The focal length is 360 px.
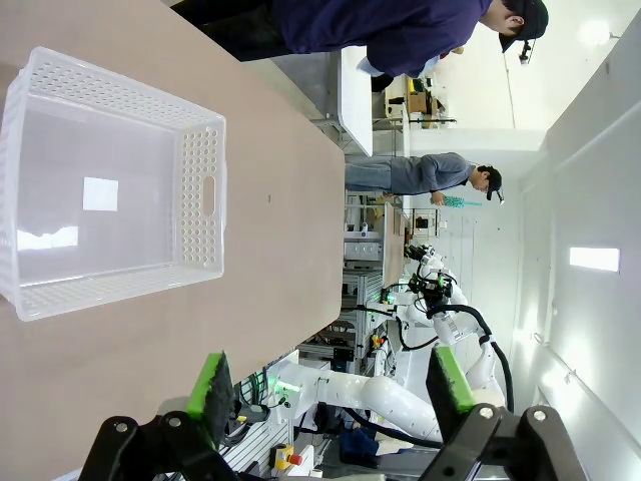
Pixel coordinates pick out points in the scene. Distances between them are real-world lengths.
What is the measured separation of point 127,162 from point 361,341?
238.5 cm

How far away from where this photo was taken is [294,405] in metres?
1.10

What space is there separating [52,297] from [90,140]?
17.6 centimetres

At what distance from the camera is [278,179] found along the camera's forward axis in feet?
2.51

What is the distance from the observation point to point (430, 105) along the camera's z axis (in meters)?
4.05

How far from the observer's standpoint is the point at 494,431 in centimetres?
8.5

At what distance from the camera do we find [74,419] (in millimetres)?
300

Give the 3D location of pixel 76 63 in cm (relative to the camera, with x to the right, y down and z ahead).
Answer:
(-20.2, -15.1, 22.5)

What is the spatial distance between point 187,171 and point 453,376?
1.446 feet

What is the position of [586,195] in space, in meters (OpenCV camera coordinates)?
(2.624, -0.490, 2.880)

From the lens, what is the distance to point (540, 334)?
150.23 inches

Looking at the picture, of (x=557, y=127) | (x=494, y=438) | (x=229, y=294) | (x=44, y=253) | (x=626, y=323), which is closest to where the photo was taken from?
(x=494, y=438)

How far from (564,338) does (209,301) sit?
12.894ft

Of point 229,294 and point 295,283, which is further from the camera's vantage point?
point 295,283

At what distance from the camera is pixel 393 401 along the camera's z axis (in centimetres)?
93.1

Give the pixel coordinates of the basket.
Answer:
(200, 195)

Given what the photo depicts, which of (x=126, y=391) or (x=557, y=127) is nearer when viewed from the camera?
(x=126, y=391)

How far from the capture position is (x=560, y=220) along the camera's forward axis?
3489mm
